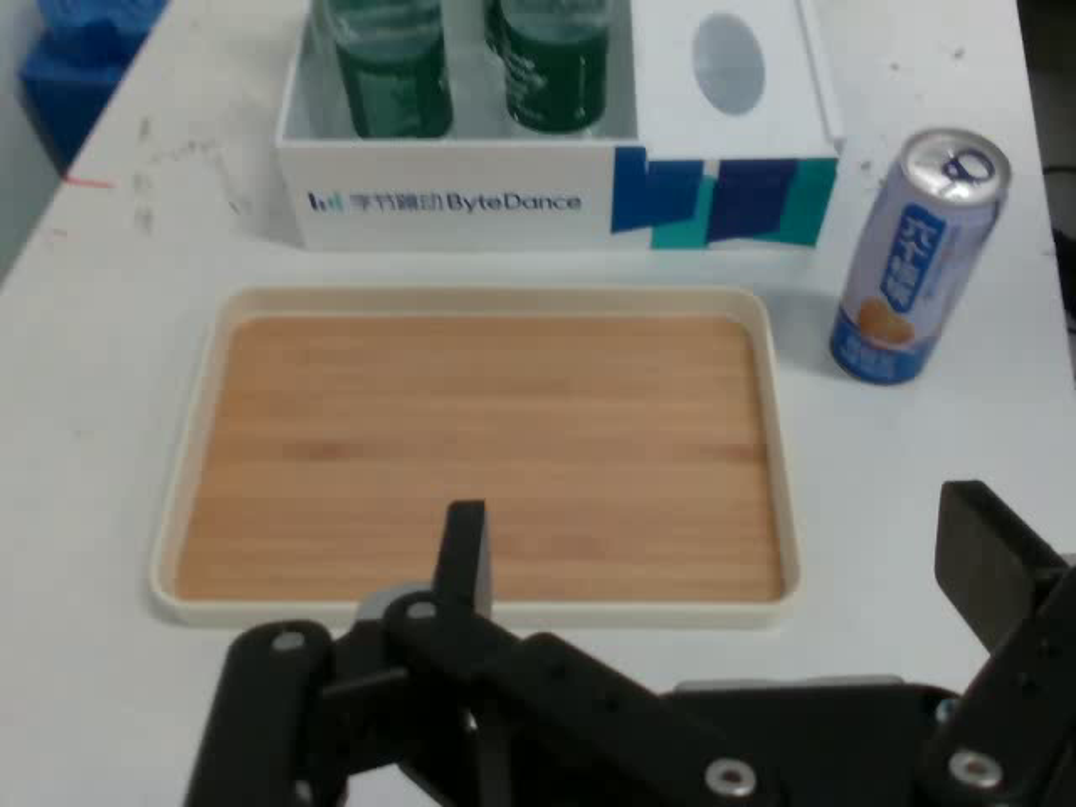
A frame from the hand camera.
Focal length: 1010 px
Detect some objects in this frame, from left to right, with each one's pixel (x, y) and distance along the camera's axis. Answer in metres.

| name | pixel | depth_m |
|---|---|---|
| blue plastic bin | [86, 47] | 0.788 |
| green bottle | [390, 54] | 0.537 |
| green bottle | [555, 52] | 0.551 |
| wooden tray | [622, 448] | 0.517 |
| white cardboard box | [720, 125] | 0.546 |
| blue beverage can | [922, 241] | 0.454 |

